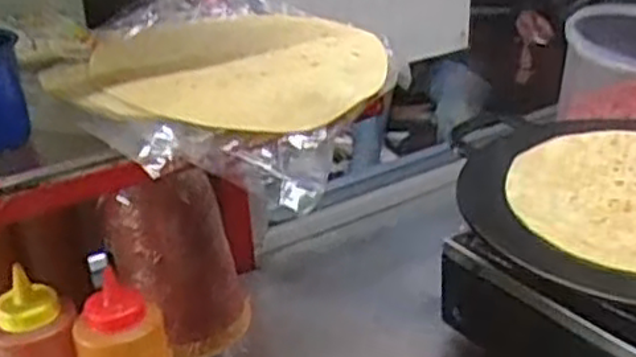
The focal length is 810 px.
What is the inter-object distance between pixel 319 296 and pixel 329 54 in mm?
386

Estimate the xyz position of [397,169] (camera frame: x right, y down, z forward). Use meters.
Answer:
(0.109, -0.012, 1.107)

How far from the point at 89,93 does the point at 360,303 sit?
0.447m

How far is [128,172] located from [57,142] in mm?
71

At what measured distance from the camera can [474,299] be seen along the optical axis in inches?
28.63

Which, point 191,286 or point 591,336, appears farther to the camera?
point 191,286

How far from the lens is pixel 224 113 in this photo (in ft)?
1.780

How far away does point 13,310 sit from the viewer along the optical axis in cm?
55.6

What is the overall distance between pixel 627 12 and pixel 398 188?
42.3cm

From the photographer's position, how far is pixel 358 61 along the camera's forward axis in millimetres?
617

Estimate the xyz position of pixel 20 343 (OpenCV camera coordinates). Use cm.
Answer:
(-19.9, 11.1, 55.5)

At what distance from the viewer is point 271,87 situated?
563 mm

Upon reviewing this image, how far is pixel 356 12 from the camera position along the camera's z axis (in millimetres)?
1045

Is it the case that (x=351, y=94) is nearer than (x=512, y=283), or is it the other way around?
(x=351, y=94)

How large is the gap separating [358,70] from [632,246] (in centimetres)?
27.5

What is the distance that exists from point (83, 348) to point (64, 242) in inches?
11.01

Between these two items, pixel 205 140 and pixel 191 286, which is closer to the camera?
pixel 205 140

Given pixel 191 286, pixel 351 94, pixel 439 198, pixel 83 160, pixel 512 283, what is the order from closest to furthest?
pixel 83 160 → pixel 351 94 → pixel 512 283 → pixel 191 286 → pixel 439 198

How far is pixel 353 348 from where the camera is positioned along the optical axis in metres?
0.843

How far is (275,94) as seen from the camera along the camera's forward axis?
55.7cm

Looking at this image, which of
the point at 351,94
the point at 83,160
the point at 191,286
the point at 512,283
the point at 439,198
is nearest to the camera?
the point at 83,160

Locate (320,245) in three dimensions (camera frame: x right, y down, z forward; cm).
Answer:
(0.4, 8.2, 100.0)

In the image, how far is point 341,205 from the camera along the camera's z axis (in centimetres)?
104.1
